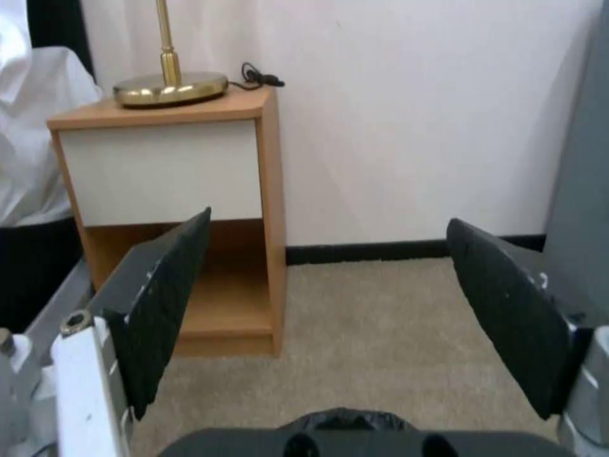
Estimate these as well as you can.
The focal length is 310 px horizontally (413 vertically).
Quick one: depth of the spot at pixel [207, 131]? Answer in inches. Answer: 22.1 inches
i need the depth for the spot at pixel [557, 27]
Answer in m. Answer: 0.804 meters
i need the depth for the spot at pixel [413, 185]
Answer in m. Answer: 0.942 meters
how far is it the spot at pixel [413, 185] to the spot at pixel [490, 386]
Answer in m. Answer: 0.458 meters
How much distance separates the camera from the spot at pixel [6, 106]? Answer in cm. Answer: 56.4 centimeters
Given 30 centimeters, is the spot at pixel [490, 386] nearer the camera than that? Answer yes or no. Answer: No
